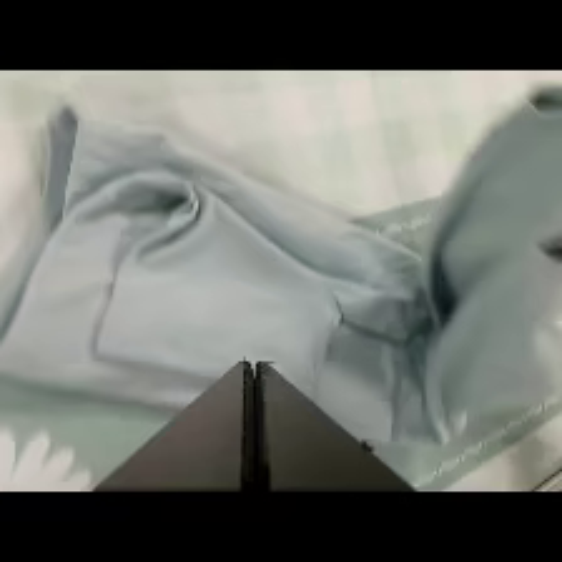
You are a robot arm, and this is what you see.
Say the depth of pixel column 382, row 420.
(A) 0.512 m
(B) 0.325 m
(A)
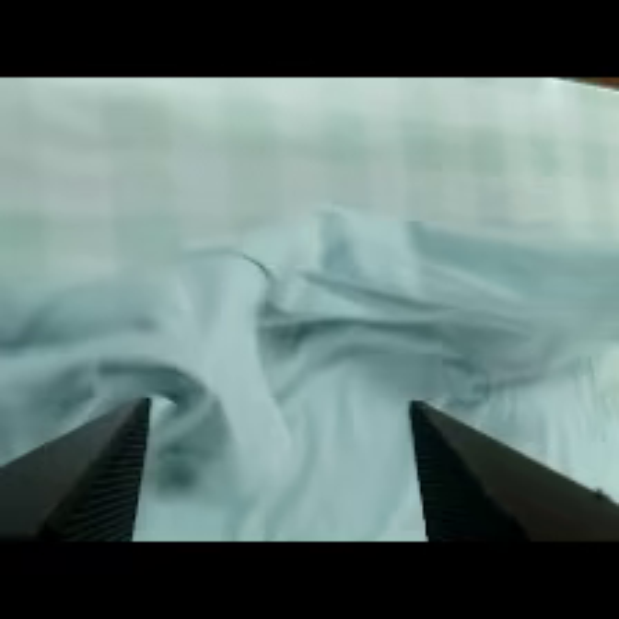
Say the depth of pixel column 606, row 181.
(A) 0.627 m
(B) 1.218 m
(A)
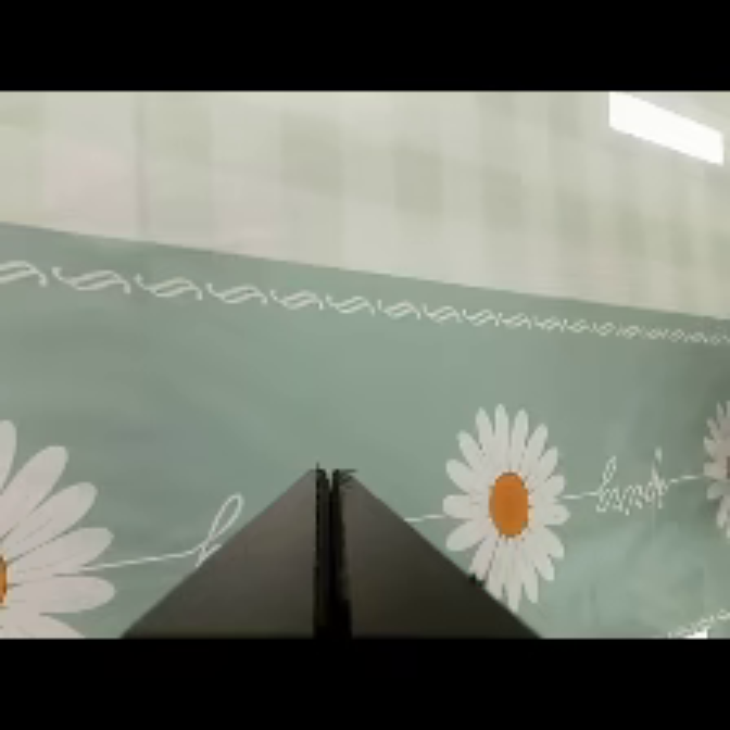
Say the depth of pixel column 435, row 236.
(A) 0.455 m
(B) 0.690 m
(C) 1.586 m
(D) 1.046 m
(A)
